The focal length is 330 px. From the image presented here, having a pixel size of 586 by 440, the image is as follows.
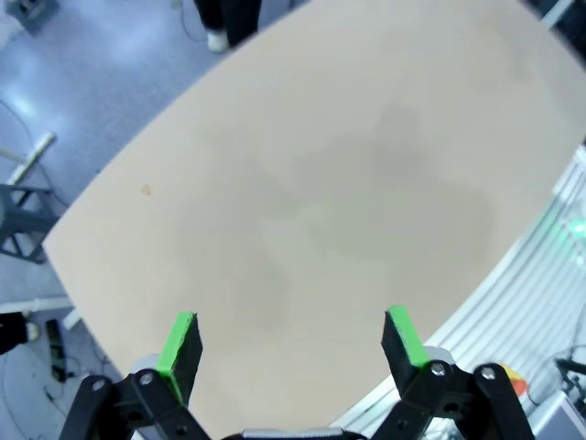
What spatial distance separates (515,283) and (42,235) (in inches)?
82.23

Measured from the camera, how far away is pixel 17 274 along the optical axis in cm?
148.0

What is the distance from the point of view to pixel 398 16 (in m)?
0.555

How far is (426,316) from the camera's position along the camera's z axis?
0.481m

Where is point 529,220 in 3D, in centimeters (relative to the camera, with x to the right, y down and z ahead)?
(42.4, -0.9, 48.8)

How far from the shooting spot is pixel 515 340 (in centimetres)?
59.0

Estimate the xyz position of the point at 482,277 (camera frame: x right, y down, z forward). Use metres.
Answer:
(0.313, 0.085, 0.482)

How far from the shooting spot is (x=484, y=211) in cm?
49.6

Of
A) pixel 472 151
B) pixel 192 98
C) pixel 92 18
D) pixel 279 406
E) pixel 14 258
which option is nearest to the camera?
pixel 279 406

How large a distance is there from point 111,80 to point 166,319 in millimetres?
1706

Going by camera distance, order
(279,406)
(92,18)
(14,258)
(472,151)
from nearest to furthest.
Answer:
1. (279,406)
2. (472,151)
3. (14,258)
4. (92,18)

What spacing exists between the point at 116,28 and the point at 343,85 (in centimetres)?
195.8

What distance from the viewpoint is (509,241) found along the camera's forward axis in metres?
0.486

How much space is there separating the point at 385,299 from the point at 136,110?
160.5 cm

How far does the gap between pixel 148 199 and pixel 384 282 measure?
41.4cm

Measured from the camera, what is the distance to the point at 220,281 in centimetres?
51.1

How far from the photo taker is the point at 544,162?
0.498 m

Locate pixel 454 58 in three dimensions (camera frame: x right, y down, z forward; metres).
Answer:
(0.316, -0.325, 0.536)

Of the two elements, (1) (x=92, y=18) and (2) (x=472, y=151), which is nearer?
(2) (x=472, y=151)

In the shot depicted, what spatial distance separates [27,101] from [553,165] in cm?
271.7

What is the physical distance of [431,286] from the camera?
1.598ft

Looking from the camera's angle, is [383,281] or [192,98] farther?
[192,98]

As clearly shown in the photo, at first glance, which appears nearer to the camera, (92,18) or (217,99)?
(217,99)
